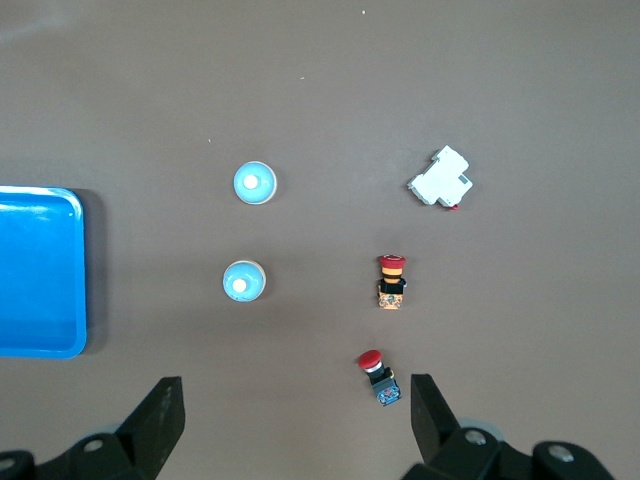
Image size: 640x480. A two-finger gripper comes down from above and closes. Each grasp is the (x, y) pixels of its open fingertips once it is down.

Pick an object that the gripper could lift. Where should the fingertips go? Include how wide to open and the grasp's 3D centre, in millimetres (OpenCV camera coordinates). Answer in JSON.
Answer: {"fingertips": [[251, 210], [263, 157]], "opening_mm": 80, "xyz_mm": [-96, -86, 575]}

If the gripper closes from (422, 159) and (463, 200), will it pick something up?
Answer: Yes

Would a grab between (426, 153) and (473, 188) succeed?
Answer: Yes

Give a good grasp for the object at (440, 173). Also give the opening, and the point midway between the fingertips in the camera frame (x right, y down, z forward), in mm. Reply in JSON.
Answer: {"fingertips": [[434, 148], [445, 209]], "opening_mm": 90, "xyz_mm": [173, -92, 566]}

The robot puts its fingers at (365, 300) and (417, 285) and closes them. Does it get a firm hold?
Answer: Yes

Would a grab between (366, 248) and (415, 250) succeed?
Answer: No

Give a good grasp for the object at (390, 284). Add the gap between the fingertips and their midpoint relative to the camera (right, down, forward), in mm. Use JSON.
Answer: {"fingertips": [[372, 280], [410, 281]], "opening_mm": 57, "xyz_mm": [104, 60, 585]}

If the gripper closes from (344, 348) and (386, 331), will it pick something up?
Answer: No

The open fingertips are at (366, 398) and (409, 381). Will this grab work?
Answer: Yes

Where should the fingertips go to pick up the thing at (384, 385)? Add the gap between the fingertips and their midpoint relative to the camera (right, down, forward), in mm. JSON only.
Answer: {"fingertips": [[364, 383], [397, 366]], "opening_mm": 58, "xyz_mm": [90, 207, 600]}

